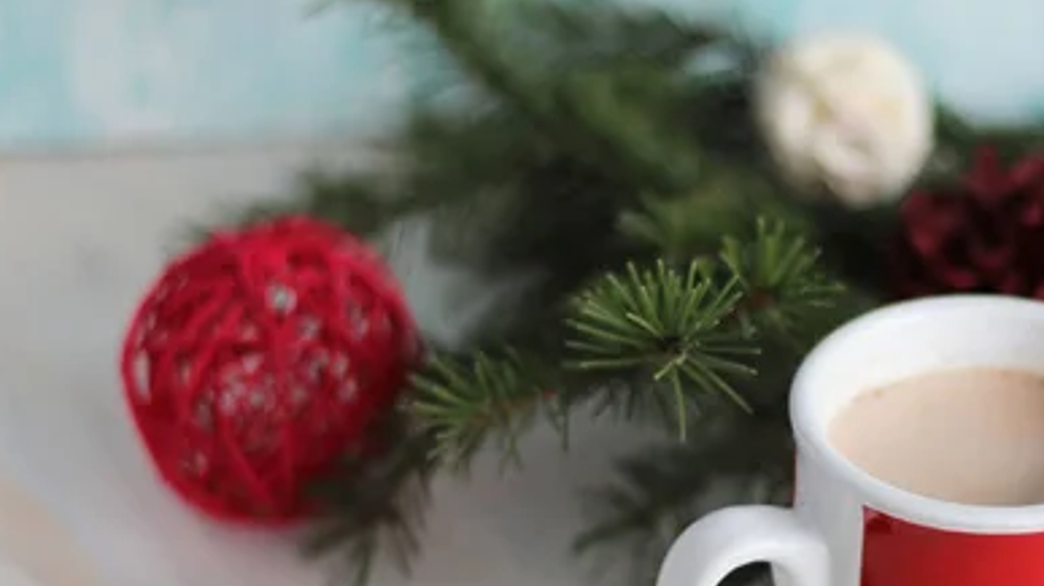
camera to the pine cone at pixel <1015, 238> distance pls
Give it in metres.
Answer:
0.723
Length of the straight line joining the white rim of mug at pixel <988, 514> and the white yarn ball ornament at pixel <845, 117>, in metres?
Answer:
0.194
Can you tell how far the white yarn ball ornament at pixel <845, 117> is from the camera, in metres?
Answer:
0.767
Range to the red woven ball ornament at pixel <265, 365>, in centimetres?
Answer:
71.4
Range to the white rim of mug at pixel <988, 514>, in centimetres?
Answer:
60.2
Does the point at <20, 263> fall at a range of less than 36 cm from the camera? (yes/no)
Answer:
no
